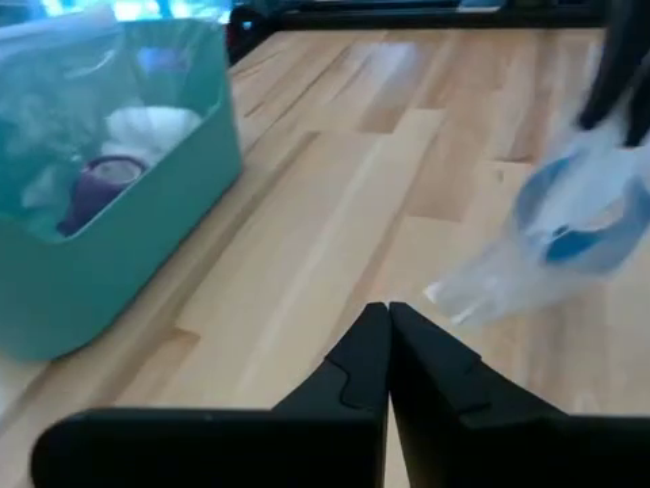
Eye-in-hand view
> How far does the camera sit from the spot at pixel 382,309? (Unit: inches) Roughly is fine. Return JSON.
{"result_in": 4}
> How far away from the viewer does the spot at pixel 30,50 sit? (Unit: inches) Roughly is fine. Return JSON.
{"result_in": 11}
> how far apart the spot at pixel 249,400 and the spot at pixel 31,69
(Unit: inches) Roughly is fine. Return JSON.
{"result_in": 10}
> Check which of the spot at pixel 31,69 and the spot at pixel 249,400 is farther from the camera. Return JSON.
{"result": "spot at pixel 31,69"}
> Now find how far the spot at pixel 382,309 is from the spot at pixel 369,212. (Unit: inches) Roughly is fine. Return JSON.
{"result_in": 10}
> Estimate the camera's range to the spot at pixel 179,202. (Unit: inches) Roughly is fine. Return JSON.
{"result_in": 12}
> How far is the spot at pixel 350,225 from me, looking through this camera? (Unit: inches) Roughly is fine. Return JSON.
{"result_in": 13}
